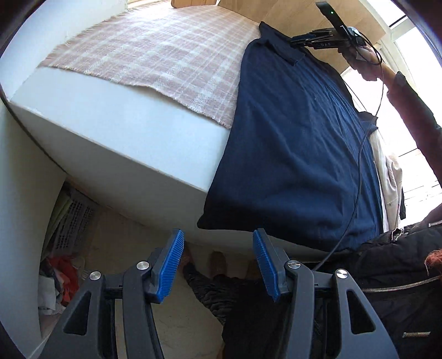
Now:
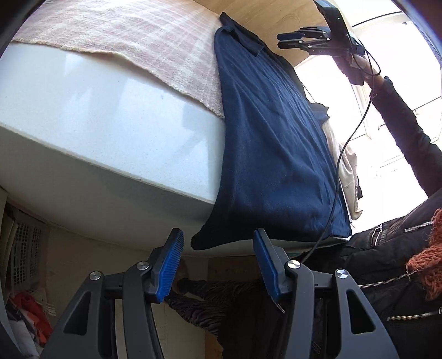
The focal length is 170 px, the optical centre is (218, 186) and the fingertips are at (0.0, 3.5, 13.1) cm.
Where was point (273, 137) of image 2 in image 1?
[281, 146]
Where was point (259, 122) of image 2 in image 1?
[267, 133]
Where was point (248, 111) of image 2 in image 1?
[258, 123]
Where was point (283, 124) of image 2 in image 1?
[304, 133]
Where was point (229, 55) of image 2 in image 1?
[257, 69]
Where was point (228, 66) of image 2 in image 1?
[251, 81]
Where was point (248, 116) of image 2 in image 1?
[256, 128]
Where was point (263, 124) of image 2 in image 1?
[272, 134]
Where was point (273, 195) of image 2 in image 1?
[269, 196]
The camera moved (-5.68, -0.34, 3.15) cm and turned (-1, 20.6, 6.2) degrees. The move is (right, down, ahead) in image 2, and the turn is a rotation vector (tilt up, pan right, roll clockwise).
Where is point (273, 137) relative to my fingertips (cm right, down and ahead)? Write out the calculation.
Match in image 1: (281, 146)
Lens distortion: small
With the camera's turn undone = (281, 146) rotated by (1, -20.6, -6.2) degrees = (213, 142)
Disparity in x = 213 - 273 = -60 px
Pixels from centre = 213 - 218 = -5 px
Depth = (focal length * move right - pixels from centre * move ahead) / disparity = (170 * (-5.68) - (-5) * 3.15) / (-60) = (-965.6 - (-15.75)) / (-60) = -949.85 / (-60) = 15.8 cm
Right of the camera ≈ 5.5 cm
Down from the camera ≈ -4.8 cm
From the fingertips = (right, down, depth) - fingertips = (5.5, -4.8, 15.8) - (0.0, 3.5, 13.1) = (5.5, -8.3, 2.7) cm
Between the fingers? no
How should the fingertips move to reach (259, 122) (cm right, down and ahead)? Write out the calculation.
Match in image 1: (267, 133)
Lens distortion: small
With the camera's turn undone = (267, 133) rotated by (1, -20.6, -6.2) degrees = (199, 130)
Disparity in x = 199 - 259 = -60 px
Pixels from centre = 199 - 218 = -19 px
Depth = (focal length * move right - pixels from centre * move ahead) / disparity = (170 * (-5.68) - (-19) * 3.15) / (-60) = (-965.6 - (-59.85)) / (-60) = -905.75 / (-60) = 15.1 cm
Right of the camera ≈ 3.9 cm
Down from the camera ≈ -6.1 cm
From the fingertips = (right, down, depth) - fingertips = (3.9, -6.1, 15.1) - (0.0, 3.5, 13.1) = (3.9, -9.6, 2.0) cm
Between the fingers? no
